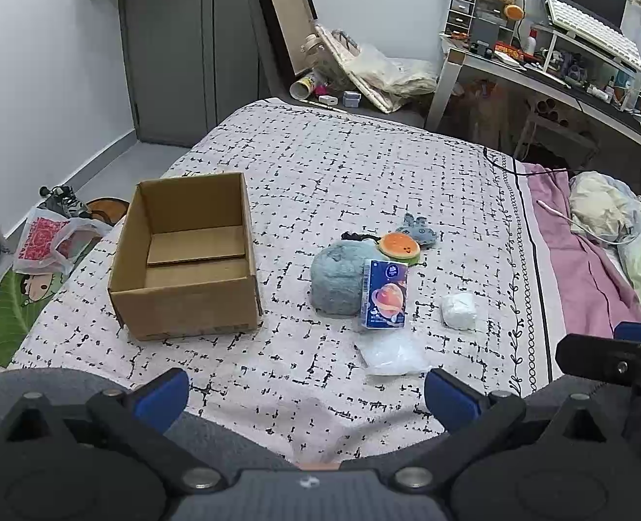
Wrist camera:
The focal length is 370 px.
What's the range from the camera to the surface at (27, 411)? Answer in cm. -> 6.3 cm
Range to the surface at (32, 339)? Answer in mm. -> 345 mm
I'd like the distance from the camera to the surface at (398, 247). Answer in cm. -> 47.0 cm
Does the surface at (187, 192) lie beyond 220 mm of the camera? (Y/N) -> Y
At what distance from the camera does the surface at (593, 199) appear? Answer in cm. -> 61.6 cm
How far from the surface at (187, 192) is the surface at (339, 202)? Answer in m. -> 0.245 m
